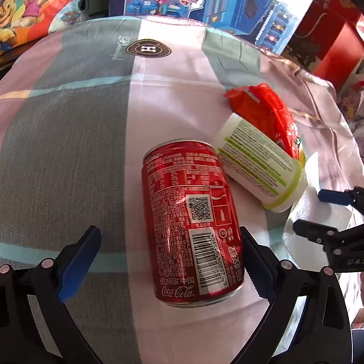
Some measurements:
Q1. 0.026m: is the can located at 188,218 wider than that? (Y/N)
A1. Y

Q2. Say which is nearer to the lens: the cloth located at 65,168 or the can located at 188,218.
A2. Should be the can.

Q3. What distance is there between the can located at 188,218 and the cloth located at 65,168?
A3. Around 0.118m.

